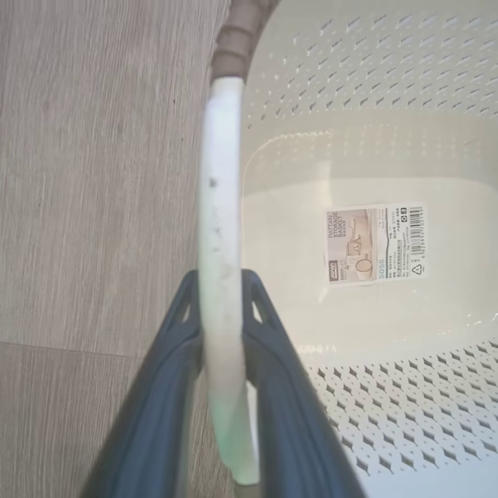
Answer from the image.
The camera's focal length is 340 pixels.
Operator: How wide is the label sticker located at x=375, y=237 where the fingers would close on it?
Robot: around 8.5 cm
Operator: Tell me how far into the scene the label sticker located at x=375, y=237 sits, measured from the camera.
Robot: around 26.8 cm
